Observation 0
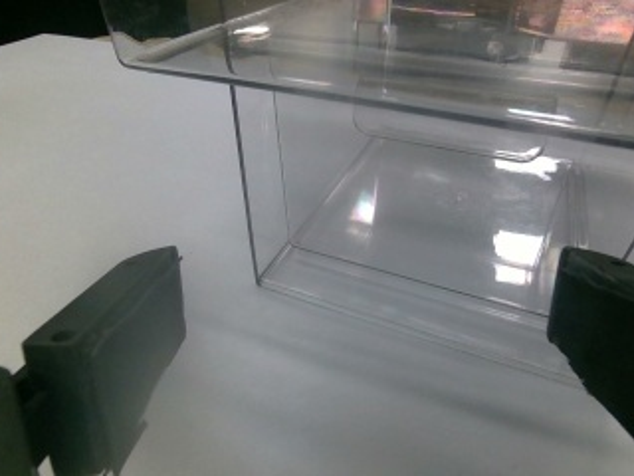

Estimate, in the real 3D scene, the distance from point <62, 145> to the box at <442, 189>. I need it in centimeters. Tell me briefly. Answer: Straight line: 28.4 centimetres.
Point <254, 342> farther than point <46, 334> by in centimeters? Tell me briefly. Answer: 12.2 centimetres, approximately.
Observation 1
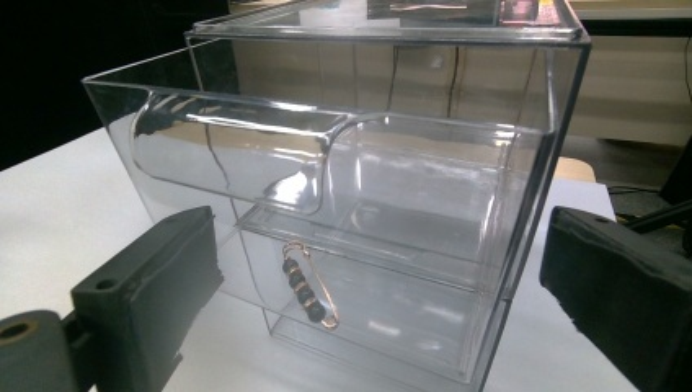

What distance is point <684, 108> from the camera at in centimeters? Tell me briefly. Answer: 132.4 centimetres from the camera.
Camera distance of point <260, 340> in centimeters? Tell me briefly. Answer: Approximately 27.3 centimetres.
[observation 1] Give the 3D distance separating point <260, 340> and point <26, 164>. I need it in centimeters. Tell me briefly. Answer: Roughly 53.3 centimetres in a straight line.
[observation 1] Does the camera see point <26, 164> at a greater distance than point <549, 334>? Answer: Yes
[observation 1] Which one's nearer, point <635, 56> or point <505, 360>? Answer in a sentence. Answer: That's point <505, 360>.
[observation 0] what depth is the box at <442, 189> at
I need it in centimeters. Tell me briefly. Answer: Somewhere near 26.8 centimetres.
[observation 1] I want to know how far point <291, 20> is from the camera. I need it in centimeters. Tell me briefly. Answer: About 20.7 centimetres from the camera.
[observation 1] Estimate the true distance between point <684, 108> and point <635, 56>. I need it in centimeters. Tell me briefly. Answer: About 28.4 centimetres apart.
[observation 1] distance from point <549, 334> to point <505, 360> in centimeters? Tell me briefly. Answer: Best guess: 4.3 centimetres.
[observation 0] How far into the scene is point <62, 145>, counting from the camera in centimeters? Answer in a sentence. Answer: It's about 33.3 centimetres away.
